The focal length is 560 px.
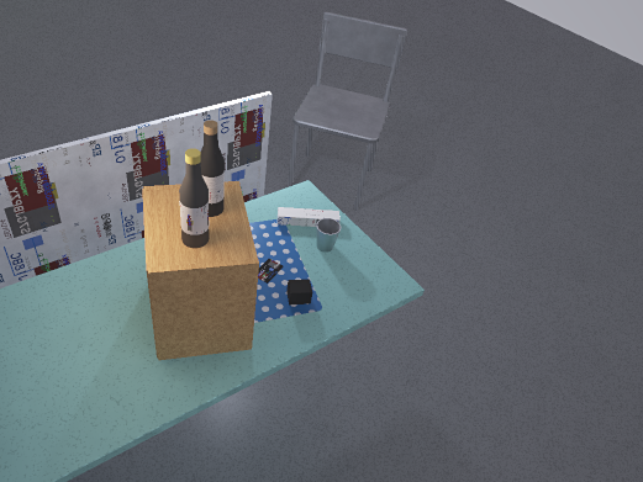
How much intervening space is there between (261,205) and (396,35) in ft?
4.685

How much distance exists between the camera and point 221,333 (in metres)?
1.342

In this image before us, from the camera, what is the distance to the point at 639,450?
224.5cm

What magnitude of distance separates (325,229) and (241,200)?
0.435m

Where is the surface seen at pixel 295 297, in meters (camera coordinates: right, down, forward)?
(-0.072, 0.155, 1.525)

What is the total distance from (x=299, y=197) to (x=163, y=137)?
490 millimetres

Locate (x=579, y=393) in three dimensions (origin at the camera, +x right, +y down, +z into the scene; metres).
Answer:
(1.060, 0.632, 2.397)

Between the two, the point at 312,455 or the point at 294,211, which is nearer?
the point at 294,211

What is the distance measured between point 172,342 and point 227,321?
14.5 cm

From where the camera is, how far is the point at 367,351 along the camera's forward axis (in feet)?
7.852

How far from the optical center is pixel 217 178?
3.996ft

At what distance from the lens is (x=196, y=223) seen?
45.64 inches

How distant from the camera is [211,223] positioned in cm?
127.1

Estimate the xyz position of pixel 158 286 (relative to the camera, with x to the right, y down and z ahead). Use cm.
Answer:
(-34.9, 9.7, 117.4)

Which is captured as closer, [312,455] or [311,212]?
[311,212]

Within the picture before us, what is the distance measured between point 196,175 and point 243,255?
0.704 feet

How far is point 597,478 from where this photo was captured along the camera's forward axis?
213.2 centimetres

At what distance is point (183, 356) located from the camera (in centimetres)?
137.0

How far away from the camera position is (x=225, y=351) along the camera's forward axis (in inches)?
55.07

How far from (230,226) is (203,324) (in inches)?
9.59
